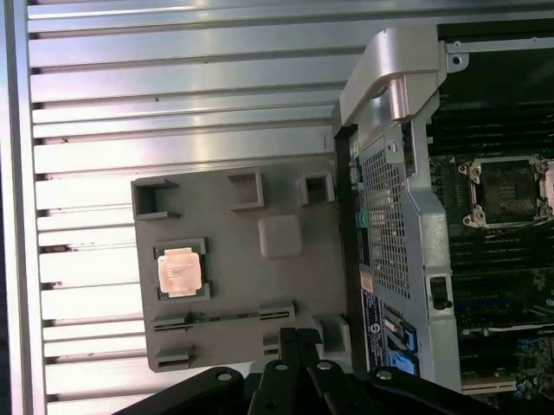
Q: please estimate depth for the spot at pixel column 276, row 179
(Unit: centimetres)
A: 37.2 cm
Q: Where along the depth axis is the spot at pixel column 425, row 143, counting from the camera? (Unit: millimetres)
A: 228 mm
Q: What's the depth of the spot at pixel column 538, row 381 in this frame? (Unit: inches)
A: 14.1 in
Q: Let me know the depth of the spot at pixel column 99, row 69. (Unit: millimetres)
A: 381 mm
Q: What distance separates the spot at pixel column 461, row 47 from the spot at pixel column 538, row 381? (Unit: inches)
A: 14.0 in
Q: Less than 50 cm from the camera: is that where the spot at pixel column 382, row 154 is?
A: yes
